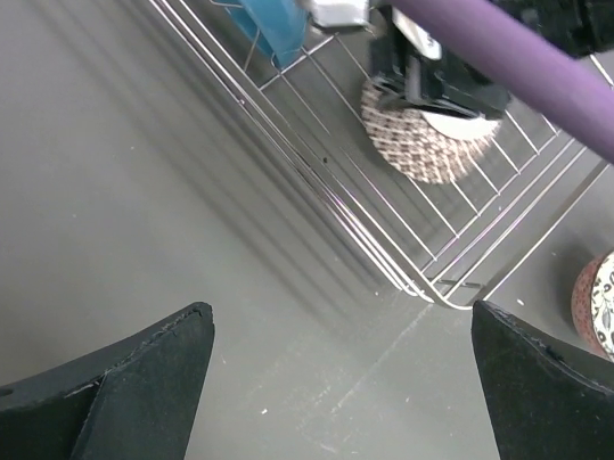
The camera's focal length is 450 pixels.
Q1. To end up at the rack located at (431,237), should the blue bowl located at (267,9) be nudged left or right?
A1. right

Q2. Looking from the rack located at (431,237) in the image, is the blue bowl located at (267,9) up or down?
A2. up

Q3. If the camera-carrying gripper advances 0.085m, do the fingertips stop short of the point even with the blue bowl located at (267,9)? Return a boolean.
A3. true

